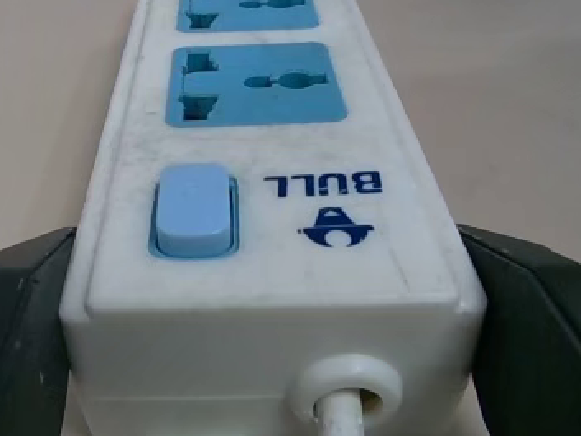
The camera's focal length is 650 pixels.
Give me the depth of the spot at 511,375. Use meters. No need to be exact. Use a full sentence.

The z-distance from the camera to the spot at 511,375 is 0.08 meters.

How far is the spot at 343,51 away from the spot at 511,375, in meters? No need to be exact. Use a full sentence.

A straight line from the spot at 343,51 to the spot at 511,375 would be 0.08 meters long.

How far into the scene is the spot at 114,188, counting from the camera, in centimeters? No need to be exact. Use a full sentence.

The spot at 114,188 lies at roughly 10 centimeters from the camera.

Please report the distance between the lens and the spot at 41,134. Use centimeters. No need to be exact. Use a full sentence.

The spot at 41,134 appears at a camera distance of 17 centimeters.

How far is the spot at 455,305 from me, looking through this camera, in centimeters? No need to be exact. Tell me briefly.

The spot at 455,305 is at a depth of 8 centimeters.

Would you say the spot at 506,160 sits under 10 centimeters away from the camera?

nope

